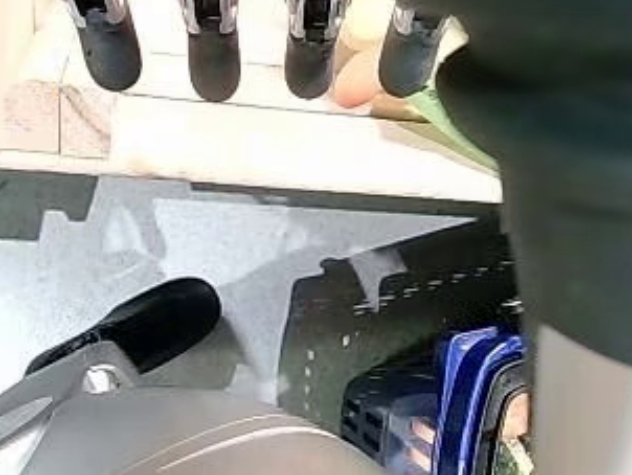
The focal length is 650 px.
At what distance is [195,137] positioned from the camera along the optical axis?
10.08 inches

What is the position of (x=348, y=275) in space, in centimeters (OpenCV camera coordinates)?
(3.4, 4.1, 71.2)

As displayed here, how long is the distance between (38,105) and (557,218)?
20.3 cm

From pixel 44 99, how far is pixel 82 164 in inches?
1.00

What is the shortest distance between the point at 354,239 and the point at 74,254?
293mm

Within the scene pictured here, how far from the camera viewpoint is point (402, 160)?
278 millimetres

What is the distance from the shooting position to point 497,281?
2.495 ft

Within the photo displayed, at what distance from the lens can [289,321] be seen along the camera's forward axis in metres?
0.69

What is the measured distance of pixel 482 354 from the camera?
0.36m

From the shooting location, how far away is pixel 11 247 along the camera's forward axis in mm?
621

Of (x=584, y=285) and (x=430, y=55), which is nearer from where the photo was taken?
(x=584, y=285)

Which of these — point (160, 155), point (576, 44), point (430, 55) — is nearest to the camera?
point (576, 44)

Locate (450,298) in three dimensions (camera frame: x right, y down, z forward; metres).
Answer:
(0.149, 0.068, 0.744)

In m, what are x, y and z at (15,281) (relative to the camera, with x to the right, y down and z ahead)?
(-0.293, 0.043, 0.619)

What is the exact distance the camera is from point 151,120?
25.3 cm

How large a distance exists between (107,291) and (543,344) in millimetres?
621

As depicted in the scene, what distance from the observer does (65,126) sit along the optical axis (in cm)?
22.5

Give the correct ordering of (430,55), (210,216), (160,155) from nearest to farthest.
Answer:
1. (430,55)
2. (160,155)
3. (210,216)

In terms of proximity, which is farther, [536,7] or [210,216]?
[210,216]

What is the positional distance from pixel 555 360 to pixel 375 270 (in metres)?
0.66

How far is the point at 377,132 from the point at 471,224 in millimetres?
496

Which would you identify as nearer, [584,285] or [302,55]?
[584,285]

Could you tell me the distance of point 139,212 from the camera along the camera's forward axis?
2.145ft
